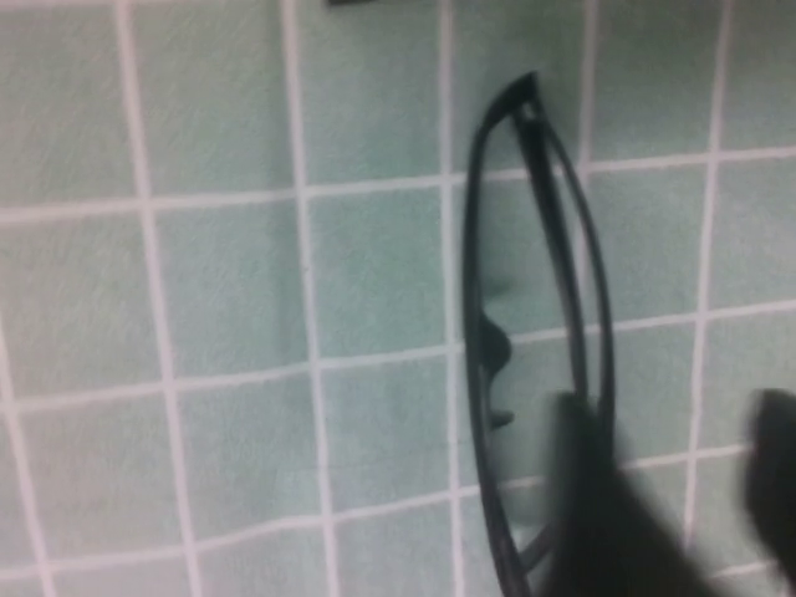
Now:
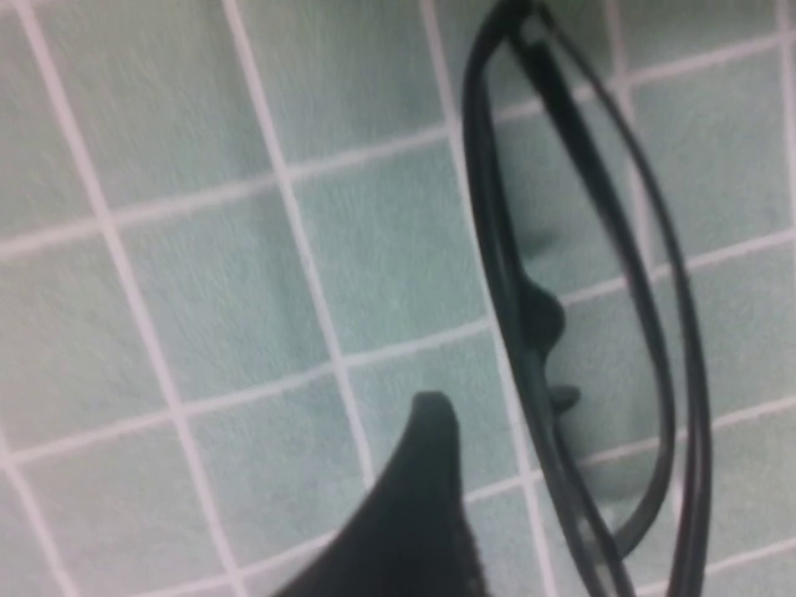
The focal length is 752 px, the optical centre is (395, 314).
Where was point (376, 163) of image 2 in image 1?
[380, 197]
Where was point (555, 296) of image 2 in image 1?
[505, 334]
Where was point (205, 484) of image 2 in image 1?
[178, 455]
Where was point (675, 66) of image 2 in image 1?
[625, 166]
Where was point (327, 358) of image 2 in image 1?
[306, 358]
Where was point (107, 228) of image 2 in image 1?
[145, 209]
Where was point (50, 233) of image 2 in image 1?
[92, 205]
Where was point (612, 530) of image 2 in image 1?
[519, 550]
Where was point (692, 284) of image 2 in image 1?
[614, 343]
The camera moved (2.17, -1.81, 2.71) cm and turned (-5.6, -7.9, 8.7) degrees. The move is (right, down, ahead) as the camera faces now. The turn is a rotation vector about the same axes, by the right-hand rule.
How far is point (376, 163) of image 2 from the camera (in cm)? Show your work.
In image 1: (380, 197)
Lens distortion: small
Without the rotation = (380, 197) rotated by (5.6, 7.9, -8.7) degrees = (461, 115)
Parallax in x = 461 - 376 = 85 px
Pixels from centre = 461 - 395 = 66 px
Depth = (focal length * move right - pixels from centre * move ahead) / parallax = (752 * 2.17 - 66 * 2.71) / 85 = (1631.84 - 178.86) / 85 = 1452.98 / 85 = 17.1 cm
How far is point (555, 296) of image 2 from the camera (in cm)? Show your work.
In image 1: (505, 334)
Lens distortion: small
Without the rotation = (505, 334) rotated by (5.6, 7.9, -8.7) degrees = (610, 235)
Parallax in y = 235 - 296 = -61 px
Pixels from centre = 235 - 314 = -79 px
Depth = (focal length * move down - pixels from centre * move ahead) / parallax = (752 * (-1.81) - (-79) * 2.71) / (-61) = (-1361.12 - (-214.09)) / (-61) = -1147.03 / (-61) = 18.8 cm
